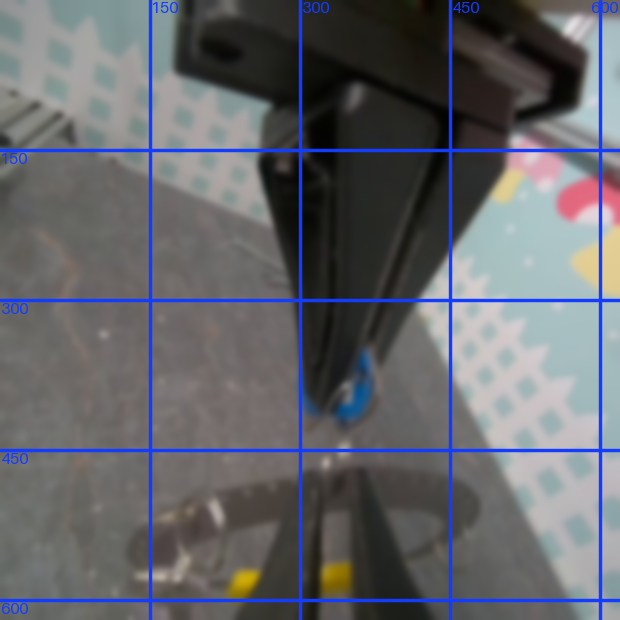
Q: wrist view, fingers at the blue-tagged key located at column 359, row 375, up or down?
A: up
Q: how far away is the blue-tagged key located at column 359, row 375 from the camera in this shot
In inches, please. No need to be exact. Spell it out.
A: four inches
